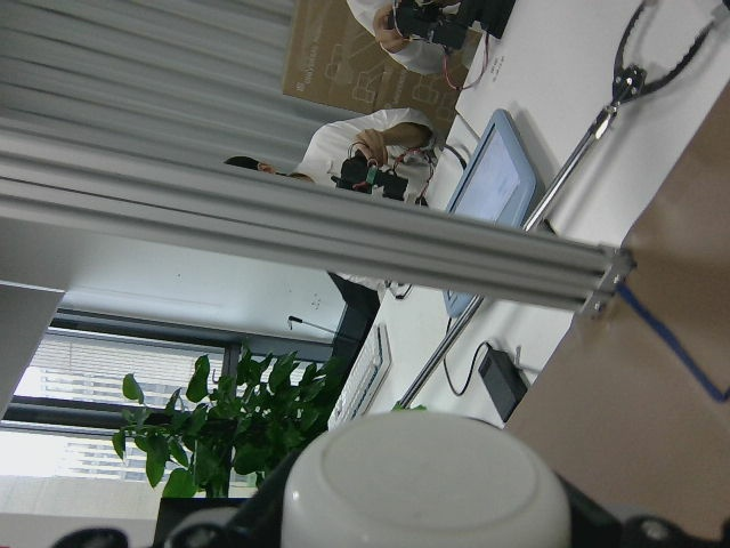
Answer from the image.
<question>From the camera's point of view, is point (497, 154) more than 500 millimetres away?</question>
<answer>Yes.</answer>
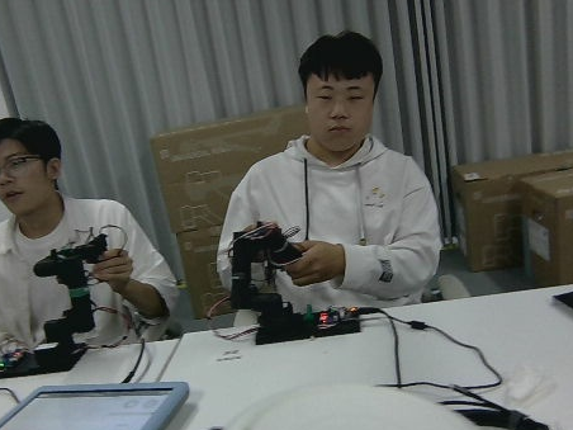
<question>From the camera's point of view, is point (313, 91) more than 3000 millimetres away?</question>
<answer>No.</answer>
